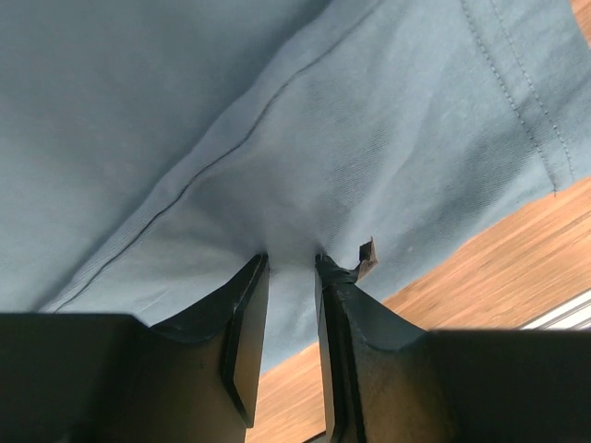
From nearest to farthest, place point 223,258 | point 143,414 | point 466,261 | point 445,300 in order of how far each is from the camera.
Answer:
point 143,414, point 223,258, point 466,261, point 445,300

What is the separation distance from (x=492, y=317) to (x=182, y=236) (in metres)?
0.20

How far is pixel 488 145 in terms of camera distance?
0.13 metres

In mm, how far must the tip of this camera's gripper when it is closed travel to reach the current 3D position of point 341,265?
28

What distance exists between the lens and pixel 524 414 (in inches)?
1.16

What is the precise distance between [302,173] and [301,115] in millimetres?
22

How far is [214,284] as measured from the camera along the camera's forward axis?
0.530 ft

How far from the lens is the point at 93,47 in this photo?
0.298ft

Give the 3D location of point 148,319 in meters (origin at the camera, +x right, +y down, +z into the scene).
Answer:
(-0.071, 0.047, 0.171)

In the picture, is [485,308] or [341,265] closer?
[341,265]

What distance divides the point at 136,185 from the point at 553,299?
9.91 inches

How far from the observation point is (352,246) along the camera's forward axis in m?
0.16

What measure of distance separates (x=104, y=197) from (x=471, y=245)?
16.0cm

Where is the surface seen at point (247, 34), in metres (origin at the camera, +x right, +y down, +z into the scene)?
(-0.013, -0.050, 0.096)

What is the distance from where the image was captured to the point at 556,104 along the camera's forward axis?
0.412 feet

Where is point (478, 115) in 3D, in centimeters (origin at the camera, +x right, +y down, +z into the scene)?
(6.3, -3.7, 12.5)

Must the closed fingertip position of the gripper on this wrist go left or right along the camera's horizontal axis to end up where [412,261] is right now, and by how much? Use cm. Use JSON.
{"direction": "right", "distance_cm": 5.7}

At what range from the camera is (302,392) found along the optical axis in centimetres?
25.5

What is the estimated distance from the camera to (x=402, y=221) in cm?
15.4

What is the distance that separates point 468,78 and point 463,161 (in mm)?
33

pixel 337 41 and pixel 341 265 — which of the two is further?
pixel 341 265

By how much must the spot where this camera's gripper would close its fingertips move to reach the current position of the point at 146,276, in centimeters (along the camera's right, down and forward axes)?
(-6.0, 0.5, 0.1)

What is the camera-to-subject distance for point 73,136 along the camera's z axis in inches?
4.20

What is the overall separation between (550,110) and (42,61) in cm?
15.9

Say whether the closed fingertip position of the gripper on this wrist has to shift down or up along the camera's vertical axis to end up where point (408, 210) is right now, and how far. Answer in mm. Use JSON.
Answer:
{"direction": "up", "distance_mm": 22}

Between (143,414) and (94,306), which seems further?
(94,306)

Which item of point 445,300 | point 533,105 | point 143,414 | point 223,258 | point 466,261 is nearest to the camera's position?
point 143,414
